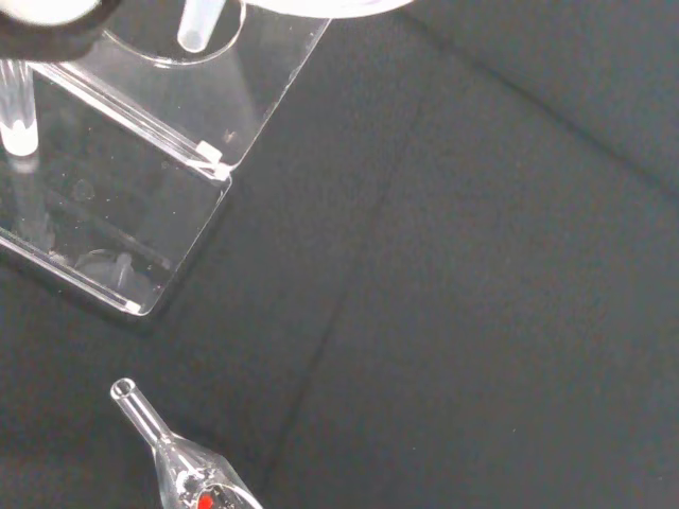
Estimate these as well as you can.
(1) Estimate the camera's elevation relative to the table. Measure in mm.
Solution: The camera is at 350 mm.
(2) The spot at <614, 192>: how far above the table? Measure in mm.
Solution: Its height is 0 mm.
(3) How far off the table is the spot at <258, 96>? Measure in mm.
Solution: Its height is 186 mm.
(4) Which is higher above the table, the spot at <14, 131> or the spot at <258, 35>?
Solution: The spot at <258, 35> is higher.
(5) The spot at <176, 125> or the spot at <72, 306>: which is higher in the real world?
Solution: It's the spot at <176, 125>.
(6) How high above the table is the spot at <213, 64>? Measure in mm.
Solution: It's 185 mm up.
